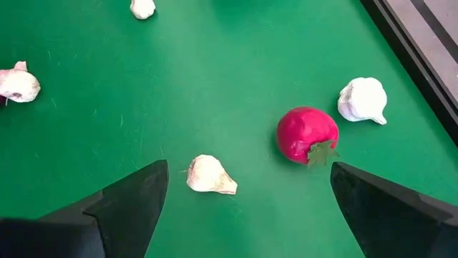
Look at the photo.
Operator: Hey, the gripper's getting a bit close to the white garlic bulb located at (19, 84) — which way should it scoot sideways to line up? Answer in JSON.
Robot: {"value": "left"}
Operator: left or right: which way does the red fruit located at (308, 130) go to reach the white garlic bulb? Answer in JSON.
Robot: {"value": "left"}
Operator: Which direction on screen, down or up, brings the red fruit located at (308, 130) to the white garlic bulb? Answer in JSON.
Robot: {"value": "up"}
